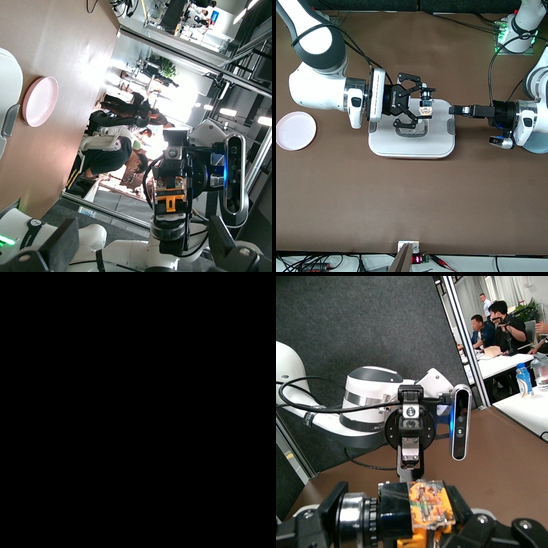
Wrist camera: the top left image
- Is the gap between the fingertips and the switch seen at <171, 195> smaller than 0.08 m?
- no
